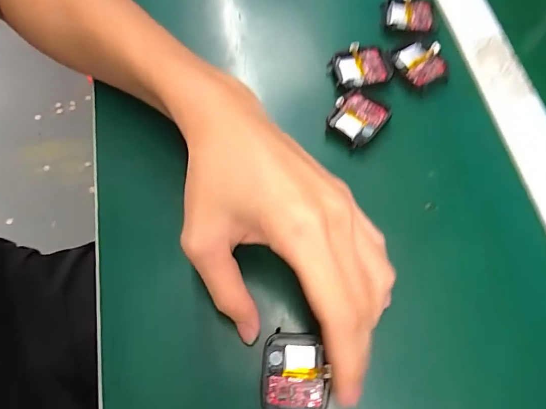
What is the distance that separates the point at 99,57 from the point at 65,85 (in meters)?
1.095

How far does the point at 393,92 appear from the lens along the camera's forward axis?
30.2 cm

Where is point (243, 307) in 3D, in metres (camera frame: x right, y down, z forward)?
(-0.016, 0.057, 0.217)

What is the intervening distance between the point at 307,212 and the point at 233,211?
4.1cm

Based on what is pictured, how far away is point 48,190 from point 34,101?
291mm

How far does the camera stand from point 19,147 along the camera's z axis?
110.1 centimetres

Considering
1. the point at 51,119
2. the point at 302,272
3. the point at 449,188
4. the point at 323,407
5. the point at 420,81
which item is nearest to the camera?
the point at 302,272

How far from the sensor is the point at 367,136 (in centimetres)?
28.4

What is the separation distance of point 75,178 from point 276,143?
107.5 cm

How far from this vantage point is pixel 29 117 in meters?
1.201

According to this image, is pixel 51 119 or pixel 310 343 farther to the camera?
pixel 51 119

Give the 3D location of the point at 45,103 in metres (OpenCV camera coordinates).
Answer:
(-0.683, -0.303, 1.209)

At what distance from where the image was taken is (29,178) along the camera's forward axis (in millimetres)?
1105

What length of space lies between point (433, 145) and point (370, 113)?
51 mm

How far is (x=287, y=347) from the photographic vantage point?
0.744 feet

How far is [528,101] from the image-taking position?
0.300m

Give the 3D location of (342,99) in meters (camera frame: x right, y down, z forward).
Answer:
(0.052, -0.078, 0.293)

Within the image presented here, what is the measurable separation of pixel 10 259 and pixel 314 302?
384mm

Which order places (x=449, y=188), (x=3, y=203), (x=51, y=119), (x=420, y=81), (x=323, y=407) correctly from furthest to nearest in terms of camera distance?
(x=51, y=119)
(x=3, y=203)
(x=420, y=81)
(x=449, y=188)
(x=323, y=407)

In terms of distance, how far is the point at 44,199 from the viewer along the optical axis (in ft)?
3.695

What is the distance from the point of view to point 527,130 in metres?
0.292

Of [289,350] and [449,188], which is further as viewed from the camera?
[449,188]

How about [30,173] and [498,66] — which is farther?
[30,173]
